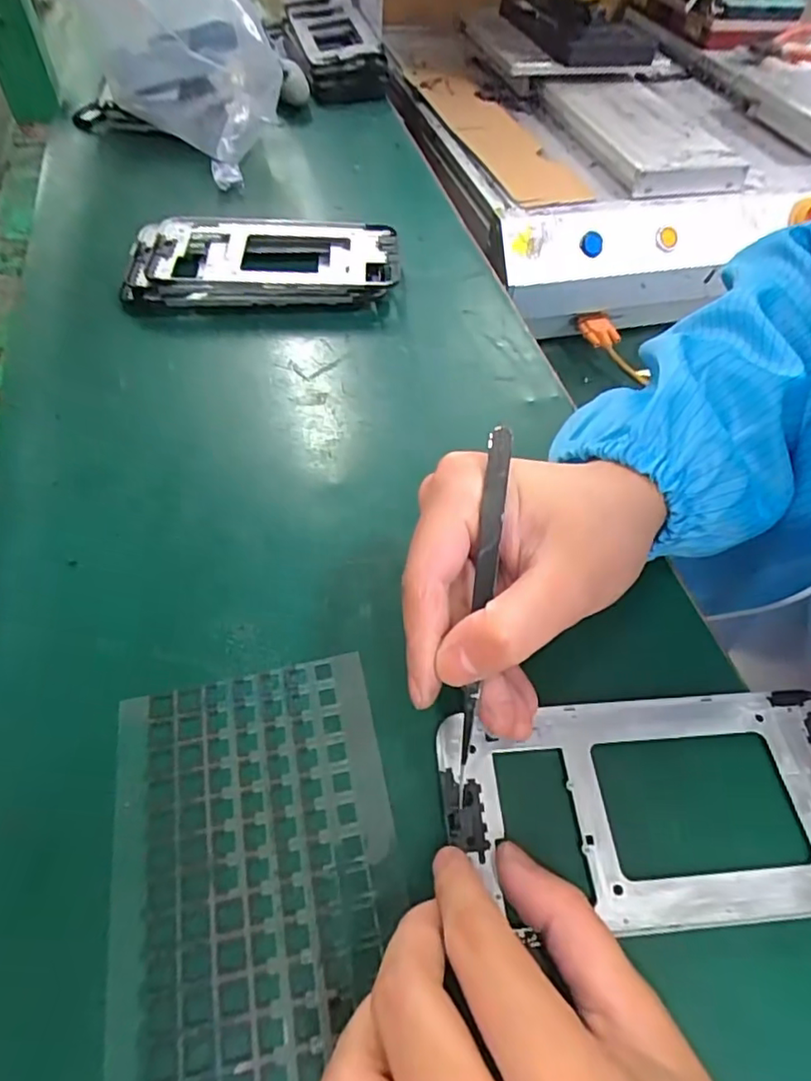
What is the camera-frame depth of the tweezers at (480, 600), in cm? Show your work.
Edges: (502, 427), (458, 807)
Physical size parallel to the image plane ≈ 13.6 cm
Size in the image = sqrt((502 - 458)^2 + (807 - 427)^2) = 383 px
Focal length ≈ 590 px
Distance = focal length * physical size / size in the image = 590 * 13.6 / 383 = 21.0 cm
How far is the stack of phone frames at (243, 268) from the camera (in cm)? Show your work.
Edges: (128, 263), (398, 263)
Physical size parallel to the image plane ≈ 18.0 cm
Size in the image = 398 - 128 = 270 px
Distance = focal length * physical size / size in the image = 590 * 18.0 / 270 = 39.3 cm
